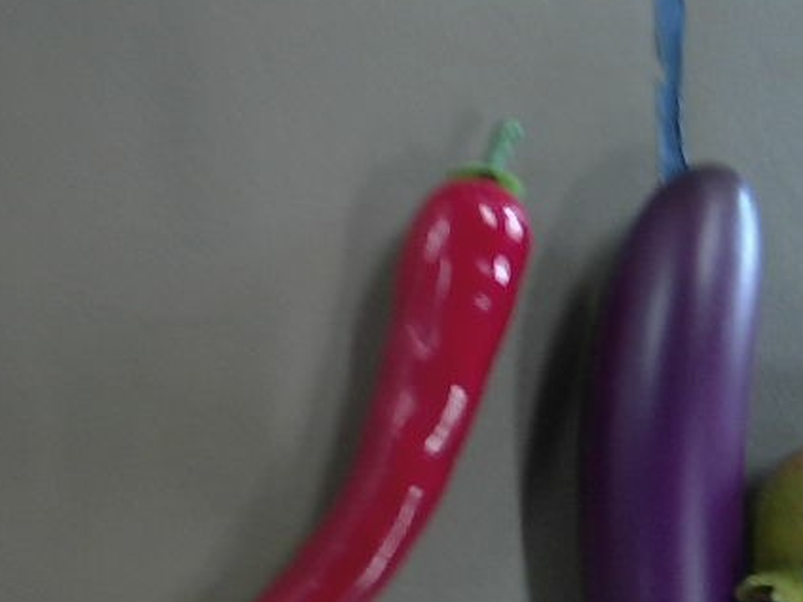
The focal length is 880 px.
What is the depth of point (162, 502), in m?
0.238
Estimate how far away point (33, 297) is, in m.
0.233
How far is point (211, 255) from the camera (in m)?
0.239
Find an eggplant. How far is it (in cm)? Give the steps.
Position in the image: (671, 361)
Endpoints: (581, 494), (744, 496)
Span in pixels = √((744 − 581)² + (496 − 494)²) = 163 px
Physical span ≈ 4.1 cm
Depth = focal length × physical span / span in pixels = 880 × 4.1 / 163 = 22.1 cm
